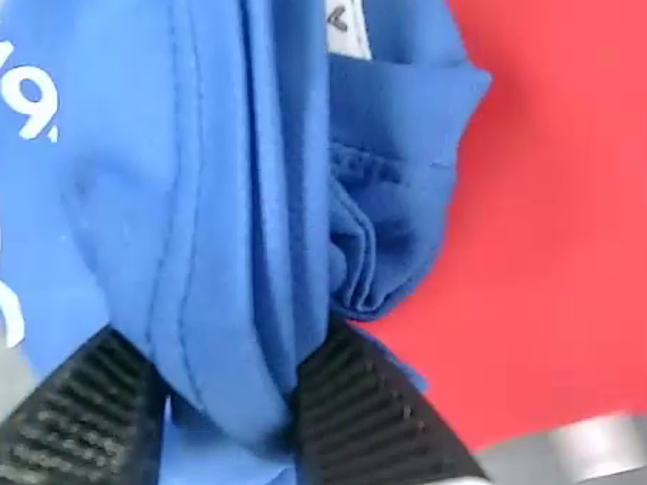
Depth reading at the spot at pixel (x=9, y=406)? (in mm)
~224 millimeters

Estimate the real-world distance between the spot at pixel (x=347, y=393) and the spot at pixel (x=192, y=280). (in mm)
~30 millimeters

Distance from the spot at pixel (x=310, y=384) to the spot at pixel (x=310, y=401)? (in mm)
~4 millimeters

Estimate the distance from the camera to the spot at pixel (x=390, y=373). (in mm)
~107 millimeters

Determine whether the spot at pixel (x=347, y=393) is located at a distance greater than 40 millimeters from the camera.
Yes

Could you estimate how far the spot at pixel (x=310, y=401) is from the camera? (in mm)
~103 millimeters

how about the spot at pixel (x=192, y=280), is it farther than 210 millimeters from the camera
No

